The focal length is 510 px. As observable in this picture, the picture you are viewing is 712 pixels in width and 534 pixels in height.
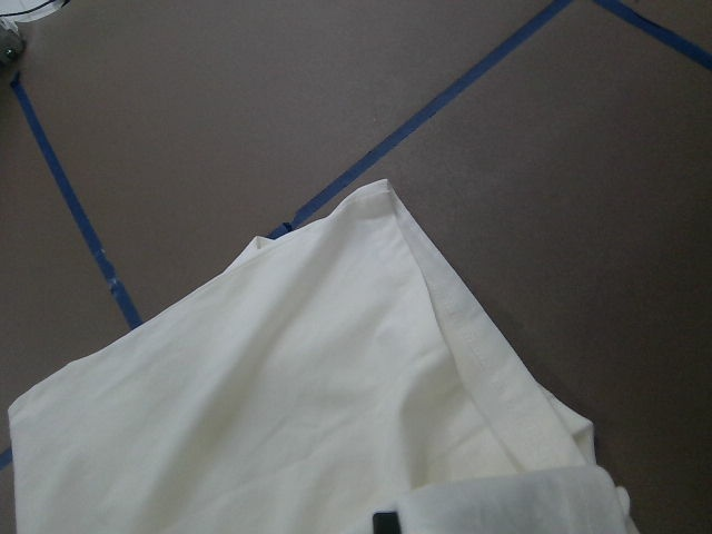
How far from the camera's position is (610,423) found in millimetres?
258

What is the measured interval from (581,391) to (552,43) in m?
0.233

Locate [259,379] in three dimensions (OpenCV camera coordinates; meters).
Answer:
(-0.060, 0.071, 0.318)

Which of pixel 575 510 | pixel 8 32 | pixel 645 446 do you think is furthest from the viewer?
pixel 8 32

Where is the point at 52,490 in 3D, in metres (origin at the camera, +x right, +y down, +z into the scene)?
(-0.196, 0.145, 0.329)

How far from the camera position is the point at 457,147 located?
13.51 inches

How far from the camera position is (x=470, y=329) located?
11.51 inches

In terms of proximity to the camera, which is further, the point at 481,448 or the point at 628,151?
the point at 628,151

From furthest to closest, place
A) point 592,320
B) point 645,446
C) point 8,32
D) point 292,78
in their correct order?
point 8,32, point 292,78, point 592,320, point 645,446

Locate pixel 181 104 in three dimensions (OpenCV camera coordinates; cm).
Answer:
(-14.9, -13.7, 43.6)

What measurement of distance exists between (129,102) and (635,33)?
0.403 metres

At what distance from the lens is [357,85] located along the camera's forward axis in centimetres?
38.7

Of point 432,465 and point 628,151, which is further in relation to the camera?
point 628,151

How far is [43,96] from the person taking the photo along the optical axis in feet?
1.622

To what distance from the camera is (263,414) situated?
309 mm

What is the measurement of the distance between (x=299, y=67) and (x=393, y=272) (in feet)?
0.654

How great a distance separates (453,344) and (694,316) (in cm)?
12.4

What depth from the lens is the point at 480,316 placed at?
29.4 cm

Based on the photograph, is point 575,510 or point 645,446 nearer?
point 575,510

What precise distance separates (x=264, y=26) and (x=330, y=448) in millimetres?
350

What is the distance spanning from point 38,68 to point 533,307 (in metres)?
0.524

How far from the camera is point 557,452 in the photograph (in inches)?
10.12

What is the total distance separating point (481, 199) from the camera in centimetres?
32.4
